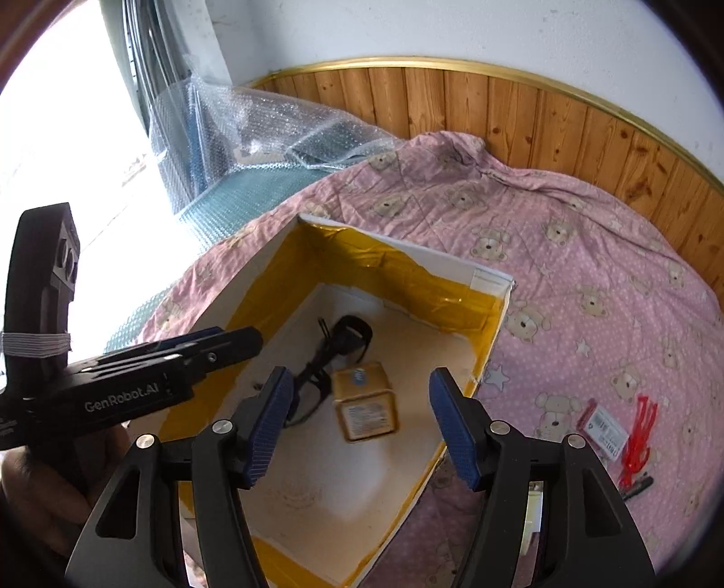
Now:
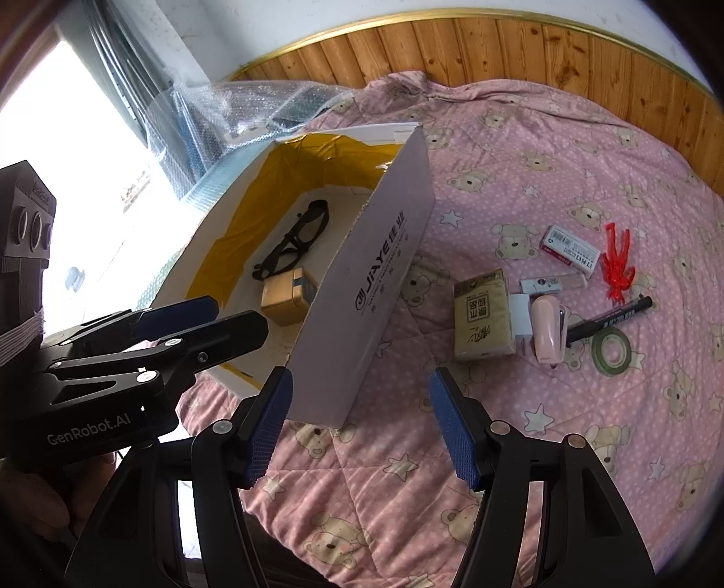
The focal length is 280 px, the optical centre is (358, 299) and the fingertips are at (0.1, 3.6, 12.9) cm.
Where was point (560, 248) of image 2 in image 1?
[596, 435]
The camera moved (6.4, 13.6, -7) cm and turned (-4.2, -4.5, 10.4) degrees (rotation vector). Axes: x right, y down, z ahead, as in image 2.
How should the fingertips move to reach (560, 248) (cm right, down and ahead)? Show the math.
In image 1: (596, 435)
Lens distortion: too large to triangulate
Estimated depth ≈ 24.1 cm
Right of the camera ≈ 21.9 cm
Down from the camera ≈ -5.5 cm
Offset = (right, down, depth) - fingertips = (21.9, -5.5, 24.1) - (0.1, 3.6, 12.9) = (21.8, -9.1, 11.2) cm
If I closed now, would that point be between the fingertips? no
